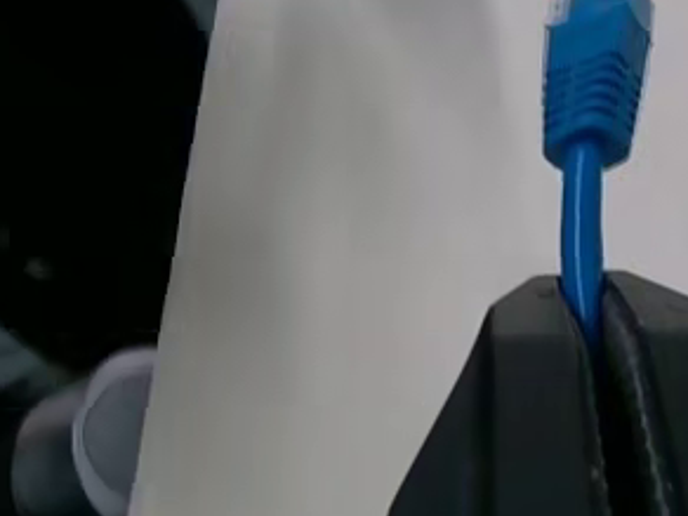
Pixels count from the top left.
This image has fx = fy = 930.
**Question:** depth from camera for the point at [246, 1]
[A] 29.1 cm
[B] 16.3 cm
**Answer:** A

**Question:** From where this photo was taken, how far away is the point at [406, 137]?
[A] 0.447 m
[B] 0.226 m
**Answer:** B

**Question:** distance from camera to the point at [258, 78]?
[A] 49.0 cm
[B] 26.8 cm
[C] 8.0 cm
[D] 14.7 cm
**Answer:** B

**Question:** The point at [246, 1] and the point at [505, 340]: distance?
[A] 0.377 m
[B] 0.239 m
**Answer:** B

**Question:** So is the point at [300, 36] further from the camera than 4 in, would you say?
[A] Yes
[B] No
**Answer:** A

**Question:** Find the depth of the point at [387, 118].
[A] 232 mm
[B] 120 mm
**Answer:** A

